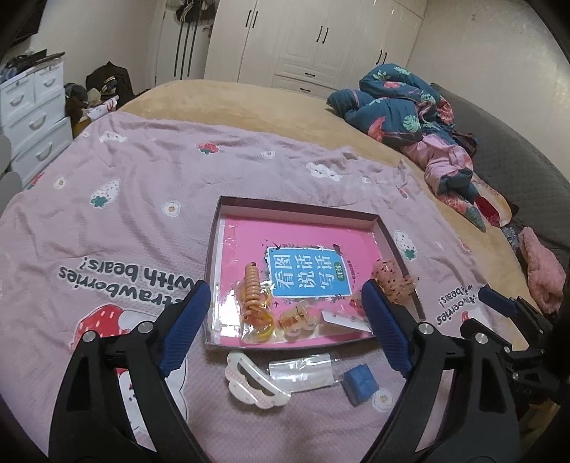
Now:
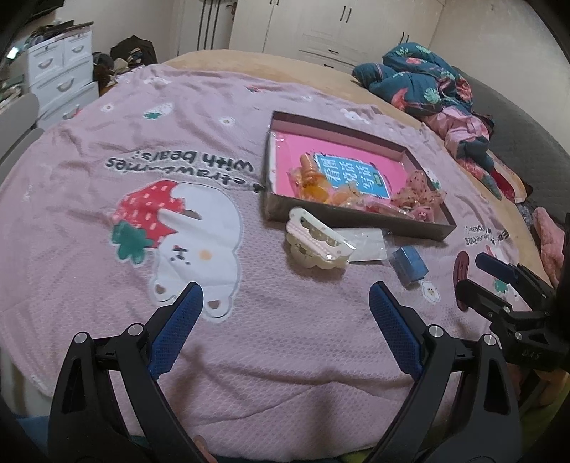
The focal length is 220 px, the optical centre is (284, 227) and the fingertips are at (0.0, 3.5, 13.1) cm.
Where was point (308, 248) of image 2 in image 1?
[244, 398]
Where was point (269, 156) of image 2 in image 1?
[213, 264]
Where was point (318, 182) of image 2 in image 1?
[260, 312]
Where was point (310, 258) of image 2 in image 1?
[248, 402]
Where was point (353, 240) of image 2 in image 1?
[296, 374]
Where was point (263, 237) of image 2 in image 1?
[206, 373]
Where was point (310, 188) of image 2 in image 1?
[251, 320]
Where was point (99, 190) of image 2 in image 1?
[57, 308]
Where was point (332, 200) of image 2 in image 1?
[277, 324]
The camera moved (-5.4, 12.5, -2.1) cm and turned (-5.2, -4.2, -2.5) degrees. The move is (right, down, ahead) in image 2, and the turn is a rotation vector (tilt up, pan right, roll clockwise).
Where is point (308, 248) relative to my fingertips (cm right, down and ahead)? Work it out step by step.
Match in image 1: (244, 398)
Lens distortion: too large to triangulate
Depth by eye ≈ 19.7 cm
Right of the camera = (x - centre x) · depth / focal length = (308 - 284) · 19.7 / 220 = 2.1 cm
Down from the camera = (y - centre y) · depth / focal length = (248 - 227) · 19.7 / 220 = 1.9 cm
Offset = (right, down, depth) - fingertips = (2.1, 1.9, 19.7) - (0.0, 3.5, 13.1) = (2.1, -1.6, 6.6) cm
If I closed now, would that point be between the fingertips? no
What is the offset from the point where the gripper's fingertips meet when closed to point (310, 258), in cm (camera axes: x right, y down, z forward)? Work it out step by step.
Match in image 1: (248, 402)
Lens distortion: too large to triangulate
Depth by eye ≈ 20.2 cm
Right of the camera = (x - centre x) · depth / focal length = (310 - 284) · 20.2 / 220 = 2.4 cm
Down from the camera = (y - centre y) · depth / focal length = (258 - 227) · 20.2 / 220 = 2.8 cm
Offset = (right, down, depth) - fingertips = (2.4, 2.8, 20.2) - (0.0, 3.5, 13.1) = (2.4, -0.7, 7.1) cm
If I closed now, would that point be between the fingertips? no
